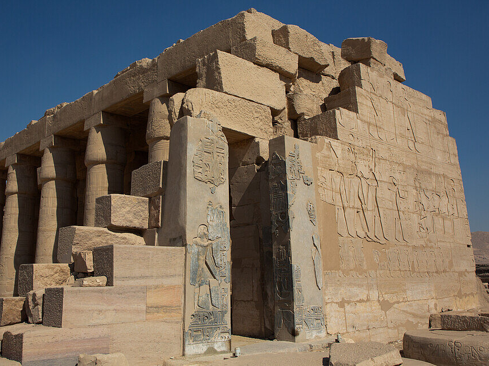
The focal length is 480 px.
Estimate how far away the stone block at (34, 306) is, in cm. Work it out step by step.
Endpoints: (36, 290), (33, 323)
Physical size ≈ 31.2 cm
Size in the image = sqrt((36 - 33)^2 + (323 - 290)^2) = 33 px
Depth = focal length * physical size / size in the image = 480 * 31.2 / 33 = 453.8 cm
